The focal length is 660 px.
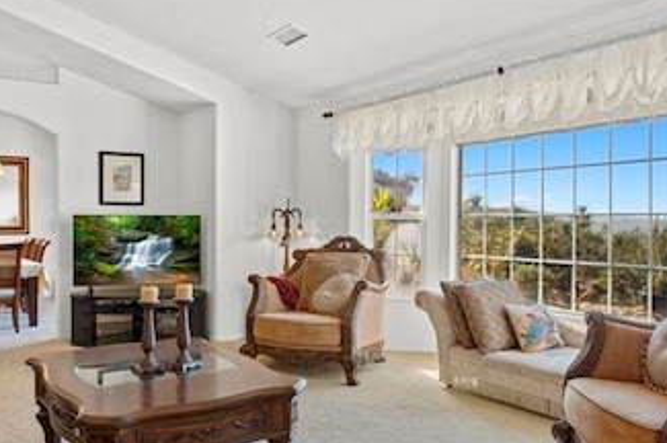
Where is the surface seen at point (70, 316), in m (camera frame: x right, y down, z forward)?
(-2.36, 0.86, 5.89)

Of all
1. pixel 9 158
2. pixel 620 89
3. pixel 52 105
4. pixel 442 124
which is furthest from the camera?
pixel 9 158

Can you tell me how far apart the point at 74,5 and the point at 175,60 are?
36.7 inches

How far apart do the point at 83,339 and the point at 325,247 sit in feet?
7.38

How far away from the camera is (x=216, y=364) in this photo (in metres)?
3.07

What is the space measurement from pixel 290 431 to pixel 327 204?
11.8 ft

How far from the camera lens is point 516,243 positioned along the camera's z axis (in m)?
4.77

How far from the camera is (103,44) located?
17.4 ft

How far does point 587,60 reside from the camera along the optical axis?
3.81 m

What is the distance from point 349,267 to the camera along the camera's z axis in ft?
16.7

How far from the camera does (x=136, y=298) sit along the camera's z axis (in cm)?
576

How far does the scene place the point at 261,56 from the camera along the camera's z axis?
17.5 ft

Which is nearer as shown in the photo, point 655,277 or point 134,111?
point 655,277

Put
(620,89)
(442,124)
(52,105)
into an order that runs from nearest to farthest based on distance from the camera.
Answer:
(620,89) < (442,124) < (52,105)

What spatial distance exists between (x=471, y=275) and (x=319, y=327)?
1331 mm

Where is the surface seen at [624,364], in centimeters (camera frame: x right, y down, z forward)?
(125, 62, 286)

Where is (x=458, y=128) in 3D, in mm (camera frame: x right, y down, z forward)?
(877, -651, 4704)

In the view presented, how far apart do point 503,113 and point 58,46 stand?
3.56 metres

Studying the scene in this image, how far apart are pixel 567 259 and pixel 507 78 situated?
4.08 feet

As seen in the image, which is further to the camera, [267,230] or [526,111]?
[267,230]

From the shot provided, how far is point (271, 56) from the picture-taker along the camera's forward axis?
5307 millimetres

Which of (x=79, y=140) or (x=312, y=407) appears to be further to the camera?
(x=79, y=140)

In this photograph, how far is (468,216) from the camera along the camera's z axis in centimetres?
516
